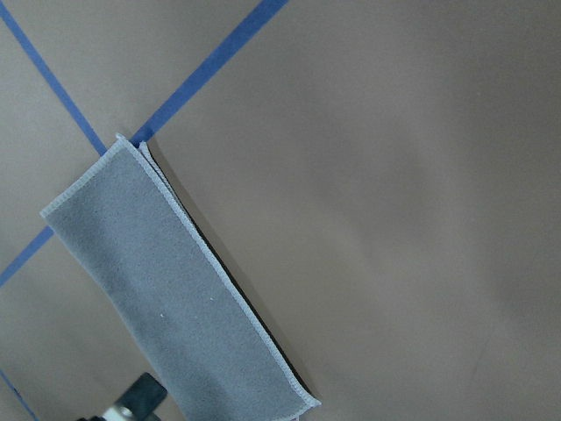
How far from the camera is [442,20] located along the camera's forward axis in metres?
0.188

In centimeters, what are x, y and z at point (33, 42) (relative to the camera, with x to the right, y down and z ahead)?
(-18.3, -12.3, 29.8)

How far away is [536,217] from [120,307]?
0.328 metres

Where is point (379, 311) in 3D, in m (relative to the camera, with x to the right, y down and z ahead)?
(0.063, 0.065, 0.255)

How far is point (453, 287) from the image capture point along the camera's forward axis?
230mm

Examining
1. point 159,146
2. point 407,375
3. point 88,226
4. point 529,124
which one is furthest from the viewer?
point 88,226

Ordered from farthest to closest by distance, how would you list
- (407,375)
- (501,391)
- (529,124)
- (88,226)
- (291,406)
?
(88,226) → (291,406) → (407,375) → (501,391) → (529,124)

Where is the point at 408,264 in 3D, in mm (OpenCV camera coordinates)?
(75, 32, 237)

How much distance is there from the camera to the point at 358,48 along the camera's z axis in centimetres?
20.8

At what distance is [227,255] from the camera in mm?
291

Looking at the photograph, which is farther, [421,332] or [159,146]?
[159,146]

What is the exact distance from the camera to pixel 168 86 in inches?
10.33

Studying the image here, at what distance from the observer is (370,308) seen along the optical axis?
25.7cm

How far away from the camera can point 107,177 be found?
313 millimetres

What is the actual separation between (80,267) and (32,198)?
0.246ft

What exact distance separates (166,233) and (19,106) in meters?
0.164

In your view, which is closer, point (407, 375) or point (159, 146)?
point (407, 375)

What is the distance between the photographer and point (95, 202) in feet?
1.078

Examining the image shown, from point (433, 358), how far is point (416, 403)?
0.039 metres

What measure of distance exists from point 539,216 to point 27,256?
430mm

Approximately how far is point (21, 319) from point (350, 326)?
38.2cm

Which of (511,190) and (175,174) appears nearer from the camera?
(511,190)

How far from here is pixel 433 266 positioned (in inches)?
9.09
